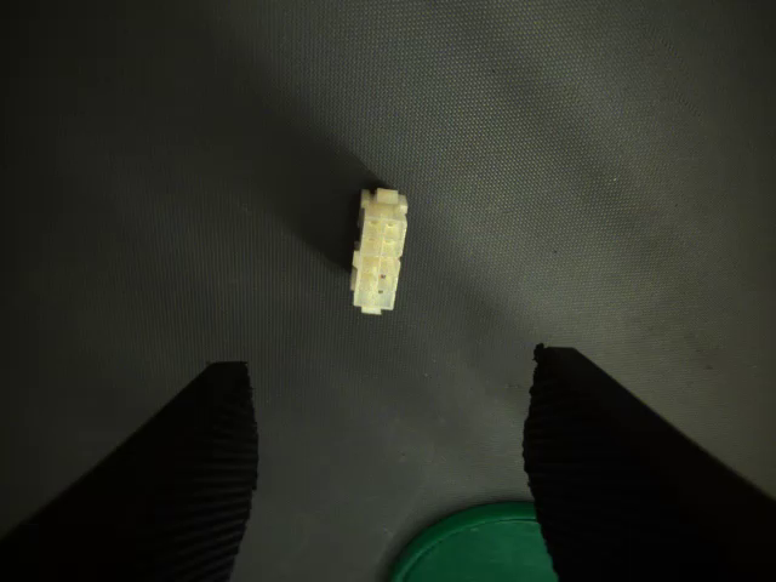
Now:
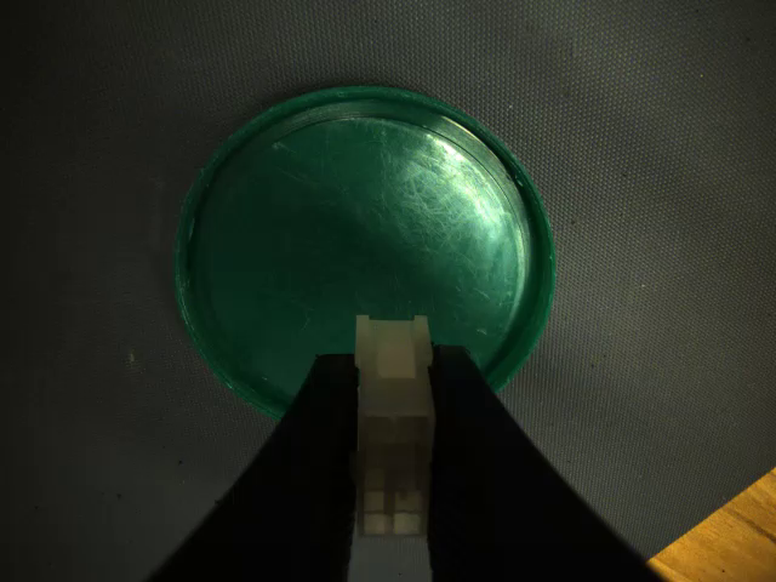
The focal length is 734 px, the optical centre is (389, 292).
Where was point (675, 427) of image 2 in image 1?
out of view
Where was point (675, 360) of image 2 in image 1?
out of view
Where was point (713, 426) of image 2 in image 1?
out of view
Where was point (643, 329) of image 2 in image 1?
out of view
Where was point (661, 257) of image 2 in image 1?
out of view
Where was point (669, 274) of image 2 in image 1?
out of view
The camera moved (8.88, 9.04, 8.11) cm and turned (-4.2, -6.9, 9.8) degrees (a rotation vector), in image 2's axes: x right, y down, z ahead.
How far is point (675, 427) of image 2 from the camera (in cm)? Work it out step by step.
Match in image 1: out of view, so can't triangulate
Depth: about 19.6 cm
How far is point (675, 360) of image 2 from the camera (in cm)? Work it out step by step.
Match in image 1: out of view, so can't triangulate
Depth: about 18.6 cm
